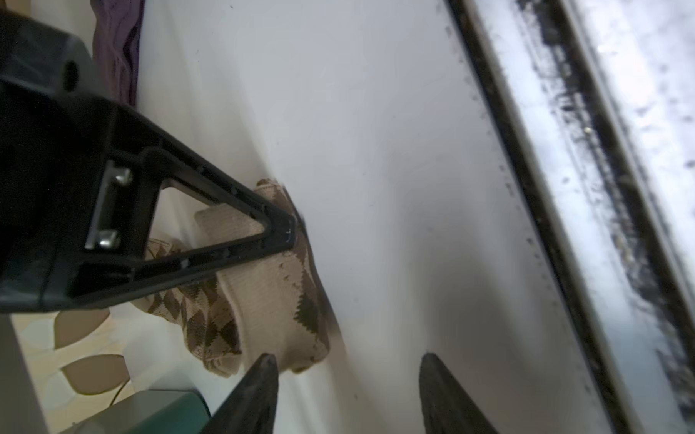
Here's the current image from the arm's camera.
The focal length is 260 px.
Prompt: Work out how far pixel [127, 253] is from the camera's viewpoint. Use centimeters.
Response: The z-distance from the camera to pixel [127, 253] is 8.7 cm.

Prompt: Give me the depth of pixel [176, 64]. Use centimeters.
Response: Looking through the camera, pixel [176, 64] is about 19.2 cm away.

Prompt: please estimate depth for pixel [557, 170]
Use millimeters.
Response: In this image, the depth of pixel [557, 170] is roughly 72 mm.

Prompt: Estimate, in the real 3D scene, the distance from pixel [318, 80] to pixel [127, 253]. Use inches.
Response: The distance from pixel [318, 80] to pixel [127, 253] is 3.8 in.

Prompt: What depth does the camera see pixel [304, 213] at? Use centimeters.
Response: Pixel [304, 213] appears at a camera distance of 13.7 cm.

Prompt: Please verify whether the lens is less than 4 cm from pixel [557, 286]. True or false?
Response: false

